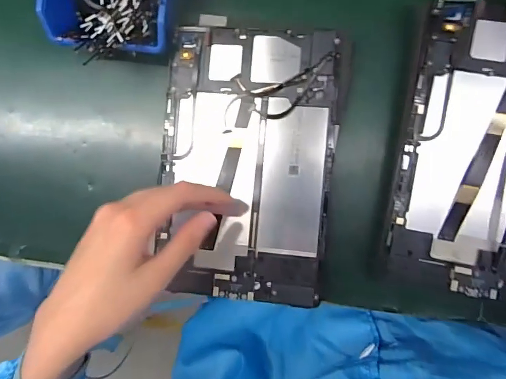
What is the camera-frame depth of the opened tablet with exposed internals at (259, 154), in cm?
34.5
